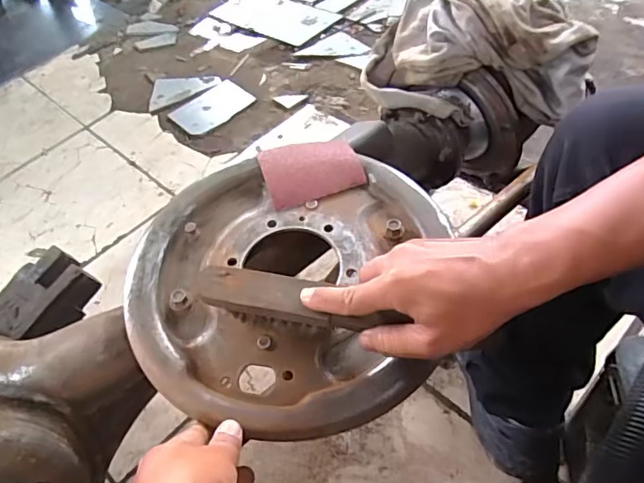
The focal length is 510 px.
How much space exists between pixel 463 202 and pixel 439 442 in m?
0.438

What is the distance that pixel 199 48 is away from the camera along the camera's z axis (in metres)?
1.383

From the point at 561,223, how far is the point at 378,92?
0.334 meters

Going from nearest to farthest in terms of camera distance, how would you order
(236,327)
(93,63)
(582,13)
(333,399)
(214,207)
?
(333,399) < (236,327) < (214,207) < (582,13) < (93,63)

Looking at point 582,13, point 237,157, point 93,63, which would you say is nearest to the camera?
point 237,157

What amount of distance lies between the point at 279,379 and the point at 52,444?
0.622 feet

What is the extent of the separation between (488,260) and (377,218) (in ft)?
0.583

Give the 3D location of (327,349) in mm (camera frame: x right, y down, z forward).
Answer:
(5, 90, 421)

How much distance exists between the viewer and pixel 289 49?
1316mm

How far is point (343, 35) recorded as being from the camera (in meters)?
1.312

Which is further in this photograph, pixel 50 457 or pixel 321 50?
pixel 321 50

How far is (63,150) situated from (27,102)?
232mm

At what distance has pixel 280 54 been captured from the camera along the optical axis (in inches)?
51.13

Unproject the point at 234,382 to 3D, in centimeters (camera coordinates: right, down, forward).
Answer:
(-7.1, 11.4, 40.7)

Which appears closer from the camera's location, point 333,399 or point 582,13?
point 333,399

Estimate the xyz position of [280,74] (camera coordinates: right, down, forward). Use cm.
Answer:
(-10.4, -41.8, 126.3)

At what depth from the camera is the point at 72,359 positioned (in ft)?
1.395

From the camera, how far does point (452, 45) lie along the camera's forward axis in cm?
55.6

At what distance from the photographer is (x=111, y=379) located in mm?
439

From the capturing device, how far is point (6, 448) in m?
0.367

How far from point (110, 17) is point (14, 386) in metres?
1.379

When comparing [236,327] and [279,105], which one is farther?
[279,105]

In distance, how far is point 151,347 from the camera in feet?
1.360
